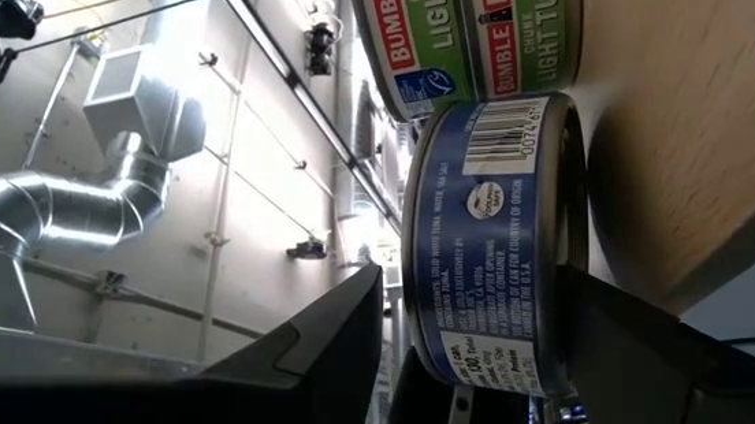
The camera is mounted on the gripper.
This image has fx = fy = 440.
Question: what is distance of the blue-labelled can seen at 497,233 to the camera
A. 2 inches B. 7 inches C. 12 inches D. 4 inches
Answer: D

